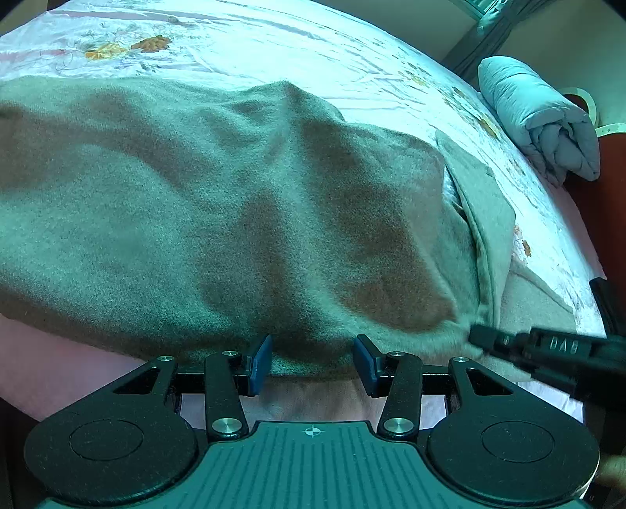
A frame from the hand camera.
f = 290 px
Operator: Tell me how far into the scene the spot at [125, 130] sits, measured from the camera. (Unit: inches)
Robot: 5.8 inches.
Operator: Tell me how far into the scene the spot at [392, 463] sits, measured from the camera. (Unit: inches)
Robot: 2.0 inches.
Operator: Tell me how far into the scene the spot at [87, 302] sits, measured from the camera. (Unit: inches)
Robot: 4.1 inches.
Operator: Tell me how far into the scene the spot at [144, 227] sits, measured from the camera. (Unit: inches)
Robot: 5.4 inches.
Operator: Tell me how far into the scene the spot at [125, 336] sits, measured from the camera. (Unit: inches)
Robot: 4.2 inches.
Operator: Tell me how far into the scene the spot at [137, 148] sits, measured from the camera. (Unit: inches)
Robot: 6.0 inches.
